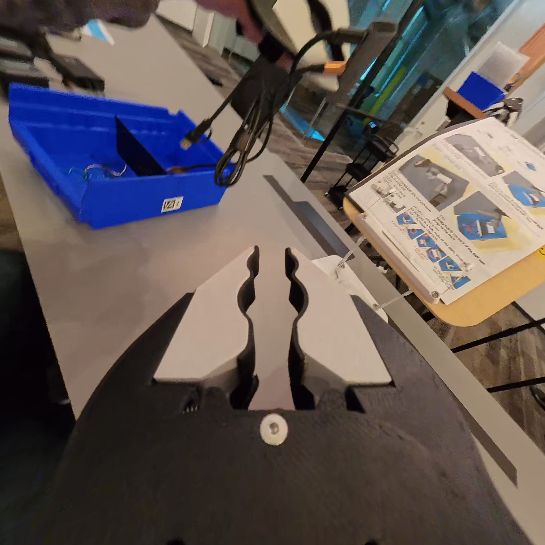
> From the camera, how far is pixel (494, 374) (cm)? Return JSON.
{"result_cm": 205.6}
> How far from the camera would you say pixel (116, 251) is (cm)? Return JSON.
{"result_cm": 36.3}
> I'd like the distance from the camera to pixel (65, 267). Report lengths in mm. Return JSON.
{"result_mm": 316}
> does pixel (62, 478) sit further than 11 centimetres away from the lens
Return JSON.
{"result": false}
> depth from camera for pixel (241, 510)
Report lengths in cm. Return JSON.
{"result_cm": 3.9}
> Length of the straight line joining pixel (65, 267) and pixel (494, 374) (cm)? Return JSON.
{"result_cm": 301.9}
